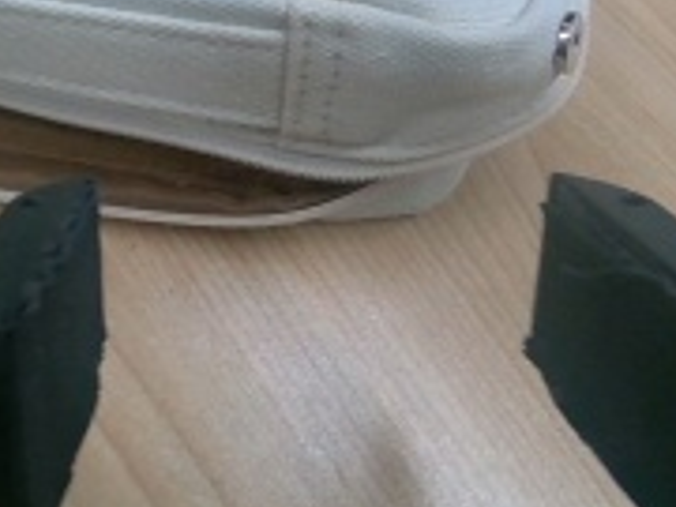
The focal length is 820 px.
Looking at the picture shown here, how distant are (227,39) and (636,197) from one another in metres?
0.065

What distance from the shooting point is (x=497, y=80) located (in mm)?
134

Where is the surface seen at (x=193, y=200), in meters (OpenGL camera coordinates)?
(-0.029, 0.011, -0.163)

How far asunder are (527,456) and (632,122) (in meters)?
0.081

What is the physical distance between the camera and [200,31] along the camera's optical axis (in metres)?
0.126

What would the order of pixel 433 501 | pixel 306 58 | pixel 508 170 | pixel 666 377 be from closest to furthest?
pixel 666 377 < pixel 306 58 < pixel 433 501 < pixel 508 170

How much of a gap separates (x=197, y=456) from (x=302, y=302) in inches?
1.39

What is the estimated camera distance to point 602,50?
7.72 inches

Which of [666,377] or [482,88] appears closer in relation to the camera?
[666,377]

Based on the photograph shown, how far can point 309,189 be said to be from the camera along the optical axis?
16.5cm

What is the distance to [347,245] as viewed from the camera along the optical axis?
0.168 m

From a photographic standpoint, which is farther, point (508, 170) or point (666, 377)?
point (508, 170)

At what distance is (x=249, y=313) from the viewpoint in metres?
0.159

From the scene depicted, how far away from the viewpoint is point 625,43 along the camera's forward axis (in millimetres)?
198

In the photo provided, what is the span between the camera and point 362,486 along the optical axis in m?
0.149

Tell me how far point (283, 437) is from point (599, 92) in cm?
10.7

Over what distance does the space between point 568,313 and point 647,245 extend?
1.5 cm

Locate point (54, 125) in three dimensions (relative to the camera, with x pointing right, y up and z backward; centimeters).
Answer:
(-5.8, 2.6, -15.9)

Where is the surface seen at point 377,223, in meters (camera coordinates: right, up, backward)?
(0.008, 0.006, -0.171)

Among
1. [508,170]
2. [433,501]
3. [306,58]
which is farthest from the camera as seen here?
[508,170]

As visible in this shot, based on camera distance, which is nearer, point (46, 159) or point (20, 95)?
point (20, 95)

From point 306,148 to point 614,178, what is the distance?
0.076m

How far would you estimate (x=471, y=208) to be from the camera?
175mm
